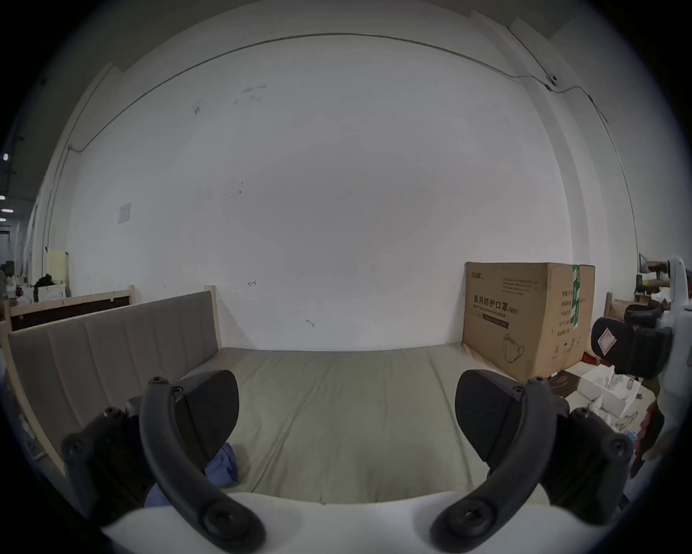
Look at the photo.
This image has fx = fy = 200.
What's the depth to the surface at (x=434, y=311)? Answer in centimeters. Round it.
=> approx. 112 centimeters
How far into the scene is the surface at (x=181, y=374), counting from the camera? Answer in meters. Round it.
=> approx. 0.66 meters
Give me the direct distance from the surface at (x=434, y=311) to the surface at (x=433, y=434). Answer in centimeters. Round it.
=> approx. 78 centimeters
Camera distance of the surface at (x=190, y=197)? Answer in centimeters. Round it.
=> approx. 104 centimeters
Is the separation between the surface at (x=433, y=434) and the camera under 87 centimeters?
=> yes
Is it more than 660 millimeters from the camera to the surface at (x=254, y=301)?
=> yes
